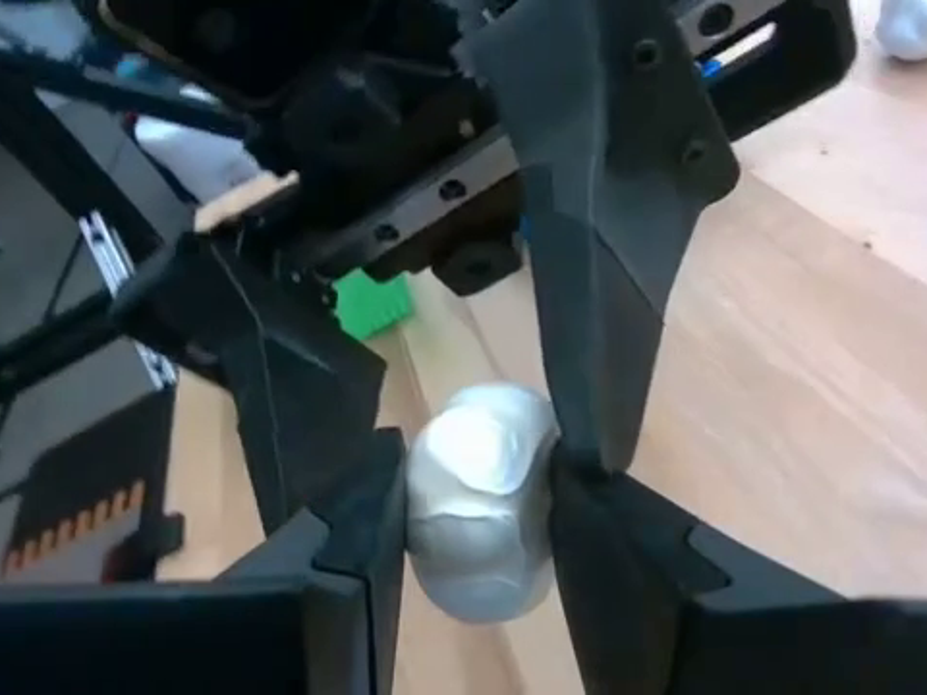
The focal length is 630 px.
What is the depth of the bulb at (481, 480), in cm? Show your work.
True size ≈ 3.8 cm
Edge pixels: (478, 622), (484, 385)
Size in pixels = √((484 - 478)² + (622 - 385)²) = 237 px
Depth = focal length · true size / size in pixels = 630 · 3.8 / 237 = 10.1 cm
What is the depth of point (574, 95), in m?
0.104
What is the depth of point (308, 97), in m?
0.134
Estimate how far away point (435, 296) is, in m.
0.426
